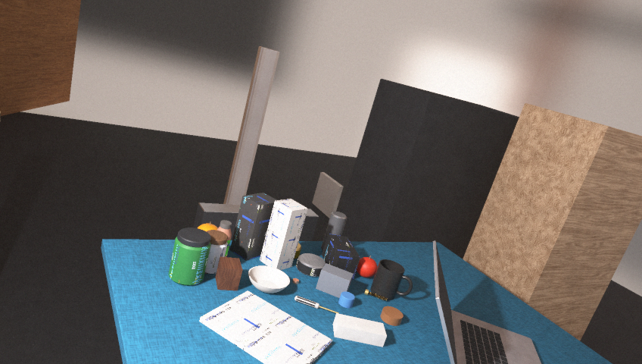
1. What depth would a depth sensor at the camera report for the book @ <266, 331>, in centimeters?
approx. 99 centimeters
2. How far does the camera sit from the bowl @ <268, 279>, in centimeters?
approx. 121 centimeters
3. Which one is less deep in the scene, the spot at <537, 138> or the box @ <283, 233>?
the box @ <283, 233>
4. Let me know the depth of the block @ <229, 274>. Answer in centimeters.
approx. 111 centimeters
5. Note to self: check how much farther the spot at <576, 324> is from the camera than the spot at <98, 358>. Answer in centimeters.
approx. 50 centimeters
6. Tell me which of the spot at <317, 246> and the spot at <245, 234> sits nearer to the lens.
the spot at <245, 234>
7. What's the distance between the bowl @ <268, 279> and the book @ <266, 331>, in centimeters?
approx. 23 centimeters
8. Please tell me the depth of the spot at <35, 281> as seen from the camera. Answer in centimeters.
approx. 222 centimeters
